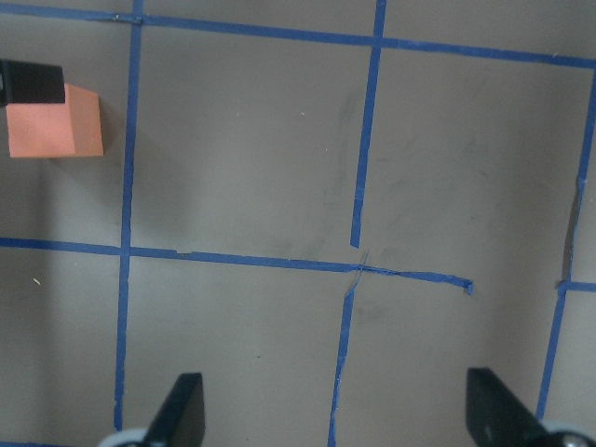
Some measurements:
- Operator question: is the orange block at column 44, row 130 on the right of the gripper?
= nope
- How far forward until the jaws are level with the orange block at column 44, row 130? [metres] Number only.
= 0.235
